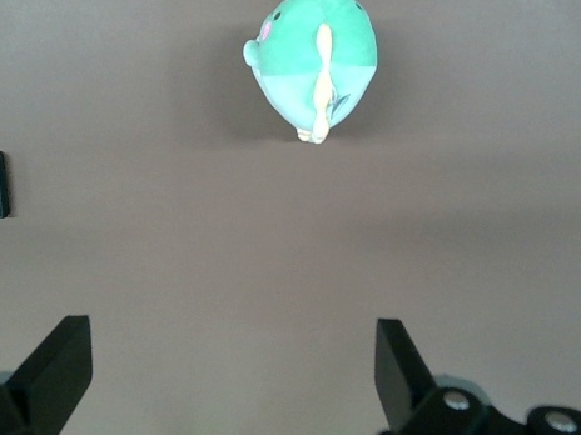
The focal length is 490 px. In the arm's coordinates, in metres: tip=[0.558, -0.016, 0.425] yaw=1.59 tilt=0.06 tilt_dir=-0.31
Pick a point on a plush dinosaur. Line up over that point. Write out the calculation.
Plush dinosaur: at (312, 58)
Spot straight below the gripper: (263, 143)
Error right in the image ≈ 0.045 m
Error up in the image ≈ 0.096 m
Image right, in the arm's axes = (cos(yaw), sin(yaw)) = (cos(1.59), sin(1.59)) = (-0.019, 1.000)
Image up, in the arm's axes = (-sin(yaw), cos(yaw)) = (-1.000, -0.019)
Move = error right · image right + error up · image up = 0.045 · (-0.019, 1.000) + 0.096 · (-1.000, -0.019) = (-0.097, 0.043) m
New position = tip + move = (0.558, -0.016) + (-0.097, 0.043) = (0.461, 0.027) m
Length of the move = √((-0.097)² + 0.043²) = 0.106 m
Lined up before the move (within 0.02 m)? 0.106 ≥ 0.02, so no
